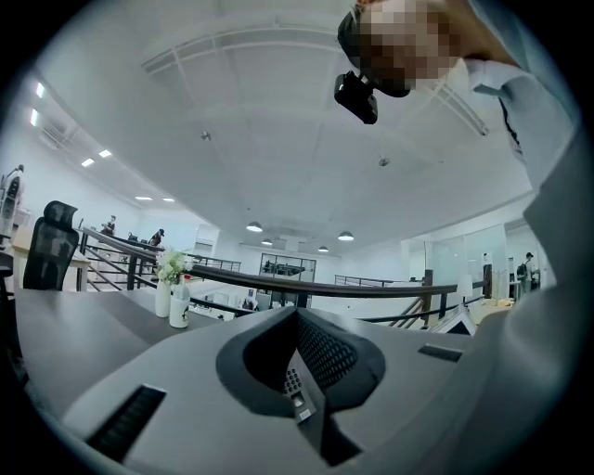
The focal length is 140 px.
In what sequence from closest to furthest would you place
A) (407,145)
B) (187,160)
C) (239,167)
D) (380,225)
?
(407,145), (187,160), (239,167), (380,225)

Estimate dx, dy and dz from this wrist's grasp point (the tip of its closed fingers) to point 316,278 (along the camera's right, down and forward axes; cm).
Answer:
(98.2, 209.8, 668.6)

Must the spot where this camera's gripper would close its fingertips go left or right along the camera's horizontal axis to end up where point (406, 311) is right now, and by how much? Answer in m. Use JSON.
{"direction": "right", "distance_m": 2.163}

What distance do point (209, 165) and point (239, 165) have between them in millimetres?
783

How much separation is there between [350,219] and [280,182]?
9.943 ft

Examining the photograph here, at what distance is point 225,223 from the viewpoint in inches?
191.55

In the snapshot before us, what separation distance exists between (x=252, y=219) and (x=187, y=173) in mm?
3610

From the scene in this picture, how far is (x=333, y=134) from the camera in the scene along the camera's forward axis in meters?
2.22

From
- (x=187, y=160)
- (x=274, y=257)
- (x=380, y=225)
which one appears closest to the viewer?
(x=187, y=160)

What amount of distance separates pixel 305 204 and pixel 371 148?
8.905ft

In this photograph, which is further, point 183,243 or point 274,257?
point 274,257

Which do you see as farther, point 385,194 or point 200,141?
point 385,194

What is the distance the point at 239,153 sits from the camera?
2.85 metres

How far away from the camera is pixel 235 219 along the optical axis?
5.50 metres

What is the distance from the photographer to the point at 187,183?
104.20 inches

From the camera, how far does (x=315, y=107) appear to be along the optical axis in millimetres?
1780

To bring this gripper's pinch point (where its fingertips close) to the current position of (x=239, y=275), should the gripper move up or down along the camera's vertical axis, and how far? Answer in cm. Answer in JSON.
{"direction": "down", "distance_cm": 18.0}

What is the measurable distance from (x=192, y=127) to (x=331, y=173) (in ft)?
10.77

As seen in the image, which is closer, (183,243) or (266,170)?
(266,170)

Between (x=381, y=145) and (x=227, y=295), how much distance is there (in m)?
8.71

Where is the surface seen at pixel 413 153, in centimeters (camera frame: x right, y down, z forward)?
(237.9, -169.1, 212.4)

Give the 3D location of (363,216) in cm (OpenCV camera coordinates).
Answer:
(244.4, -71.6, 486.4)

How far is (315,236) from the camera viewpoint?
6980mm

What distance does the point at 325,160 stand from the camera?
113.47 inches

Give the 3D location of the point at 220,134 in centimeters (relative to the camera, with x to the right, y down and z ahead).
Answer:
(-160.8, -212.3, 234.2)

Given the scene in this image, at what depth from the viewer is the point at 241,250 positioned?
7012 millimetres

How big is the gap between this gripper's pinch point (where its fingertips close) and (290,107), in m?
2.78
